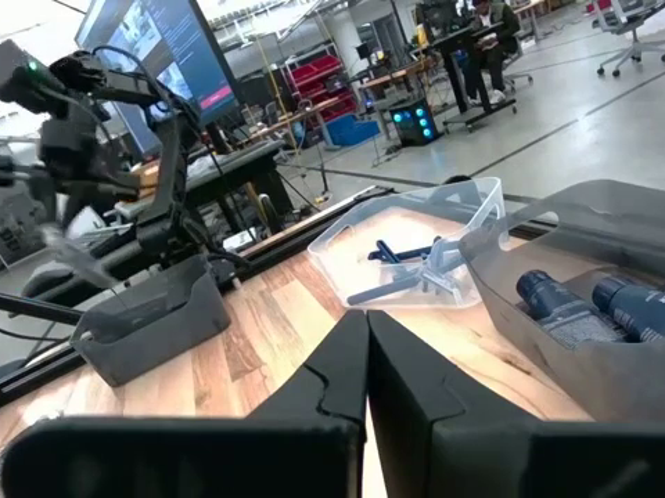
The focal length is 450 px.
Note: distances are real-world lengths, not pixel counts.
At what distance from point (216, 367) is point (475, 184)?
0.39 m

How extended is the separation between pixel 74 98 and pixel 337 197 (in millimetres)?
2699

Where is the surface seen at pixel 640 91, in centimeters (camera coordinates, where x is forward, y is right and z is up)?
(299.1, 203.2, 103.8)

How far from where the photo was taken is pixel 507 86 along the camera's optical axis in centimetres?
372.2

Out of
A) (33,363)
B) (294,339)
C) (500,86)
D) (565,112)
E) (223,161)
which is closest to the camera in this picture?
(294,339)

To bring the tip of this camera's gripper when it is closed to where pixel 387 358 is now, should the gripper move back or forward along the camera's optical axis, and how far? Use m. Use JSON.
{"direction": "back", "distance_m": 0.029}

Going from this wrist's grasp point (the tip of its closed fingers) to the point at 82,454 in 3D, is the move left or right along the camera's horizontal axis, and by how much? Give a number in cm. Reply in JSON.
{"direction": "left", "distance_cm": 2.8}

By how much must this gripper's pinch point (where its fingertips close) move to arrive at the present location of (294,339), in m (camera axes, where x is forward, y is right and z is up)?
(0.404, -0.052, -0.084)

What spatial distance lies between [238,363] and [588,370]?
36.5 centimetres

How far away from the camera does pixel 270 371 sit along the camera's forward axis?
0.47m

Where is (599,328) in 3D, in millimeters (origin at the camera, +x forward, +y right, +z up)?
(308, 181, -54)

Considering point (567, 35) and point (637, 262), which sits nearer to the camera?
point (637, 262)

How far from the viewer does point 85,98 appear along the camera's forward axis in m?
0.60

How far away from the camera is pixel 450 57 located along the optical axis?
324.8 centimetres

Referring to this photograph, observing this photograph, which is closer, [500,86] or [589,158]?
[589,158]

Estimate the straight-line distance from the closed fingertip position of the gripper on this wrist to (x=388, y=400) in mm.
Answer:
30

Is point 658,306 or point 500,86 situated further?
point 500,86

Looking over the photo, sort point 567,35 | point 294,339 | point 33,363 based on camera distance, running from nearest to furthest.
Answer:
point 294,339 < point 33,363 < point 567,35

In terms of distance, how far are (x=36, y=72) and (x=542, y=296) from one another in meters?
0.60

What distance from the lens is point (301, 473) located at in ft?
0.12

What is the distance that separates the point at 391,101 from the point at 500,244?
11.130 feet

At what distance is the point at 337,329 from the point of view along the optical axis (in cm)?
9.3

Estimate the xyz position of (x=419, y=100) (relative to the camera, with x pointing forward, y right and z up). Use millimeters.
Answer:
(3403, 649, 1120)

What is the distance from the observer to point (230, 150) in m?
1.24

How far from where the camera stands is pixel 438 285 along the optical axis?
17.66 inches

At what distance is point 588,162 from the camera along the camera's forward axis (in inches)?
91.07

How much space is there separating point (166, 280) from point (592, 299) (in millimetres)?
568
